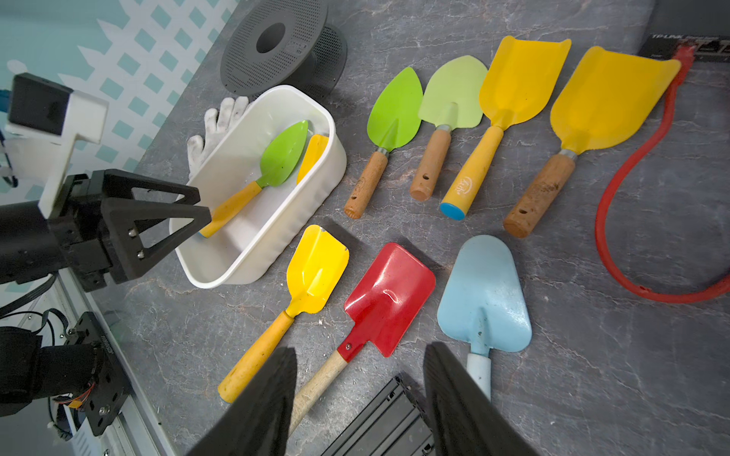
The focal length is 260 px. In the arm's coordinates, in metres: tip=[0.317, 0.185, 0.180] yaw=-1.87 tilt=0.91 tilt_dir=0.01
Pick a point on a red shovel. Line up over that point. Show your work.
Red shovel: at (396, 285)
Where the gripper would land: (426, 347)
Offset right in the image ~ -0.024 m
Offset up in the image ~ 0.054 m
Image right, in the arm's axes = (cos(yaw), sin(yaw)) = (cos(-1.87), sin(-1.87)) = (-0.295, -0.956)
Image up, in the arm's axes = (-sin(yaw), cos(yaw)) = (0.956, -0.295)
Move = offset right * image right + offset up * image up = -0.024 * (-0.295, -0.956) + 0.054 * (0.956, -0.295) = (0.059, 0.007) m
Target = tip + move = (0.317, 0.185) + (0.059, 0.007) = (0.376, 0.192) m
Length of the move = sqrt(0.059**2 + 0.007**2) = 0.059 m
Lined up already (within 0.02 m)? 0.059 >= 0.02, so no
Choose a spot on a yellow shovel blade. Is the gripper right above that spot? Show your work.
Yellow shovel blade: at (617, 84)
Where the gripper would land: (426, 347)
Offset right in the image ~ 0.194 m
Offset up in the image ~ 0.210 m
Image right, in the arm's axes = (cos(yaw), sin(yaw)) = (cos(-1.87), sin(-1.87)) = (-0.295, -0.956)
Image up, in the arm's axes = (-sin(yaw), cos(yaw)) = (0.956, -0.295)
Move = offset right * image right + offset up * image up = 0.194 * (-0.295, -0.956) + 0.210 * (0.956, -0.295) = (0.144, -0.247) m
Target = tip + move = (0.317, 0.185) + (0.144, -0.247) = (0.461, -0.062) m
Length of the move = sqrt(0.144**2 + (-0.247)**2) = 0.286 m
Lined up (within 0.02 m)? 0.286 >= 0.02, so no
